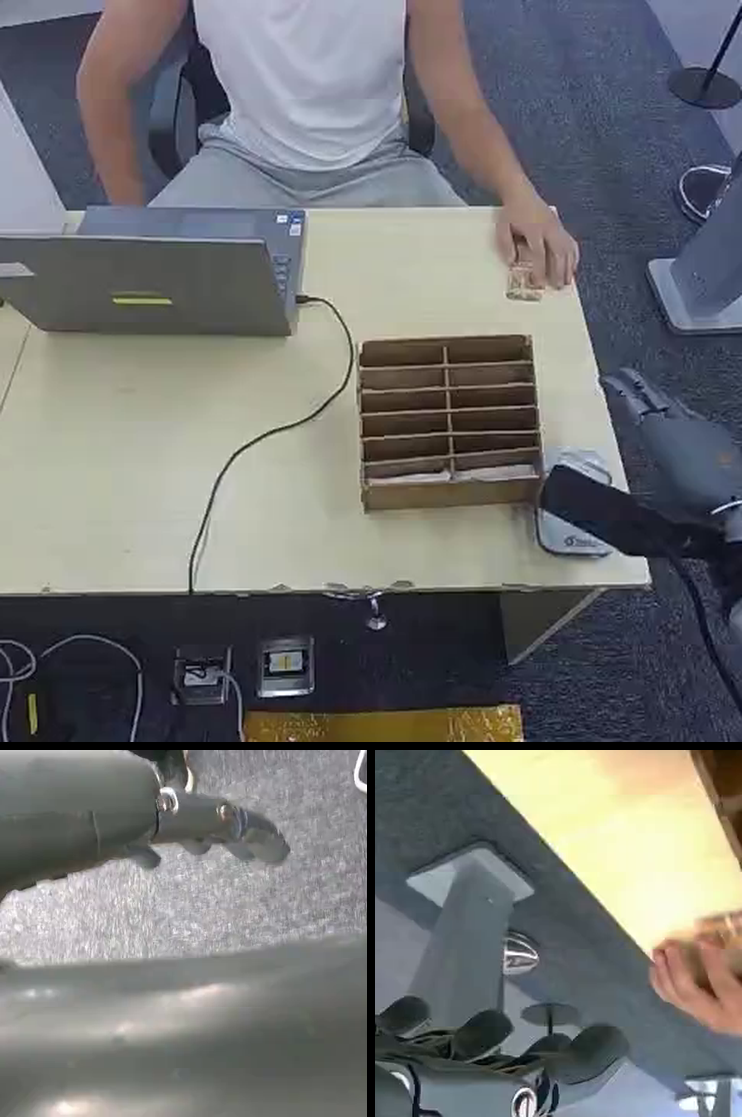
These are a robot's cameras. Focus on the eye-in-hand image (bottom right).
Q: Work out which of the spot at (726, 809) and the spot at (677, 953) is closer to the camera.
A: The spot at (726, 809).
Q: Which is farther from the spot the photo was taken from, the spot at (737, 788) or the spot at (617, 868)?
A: The spot at (617, 868).
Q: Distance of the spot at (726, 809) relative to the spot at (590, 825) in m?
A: 0.169 meters.
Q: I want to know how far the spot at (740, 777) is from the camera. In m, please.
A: 0.215 meters.
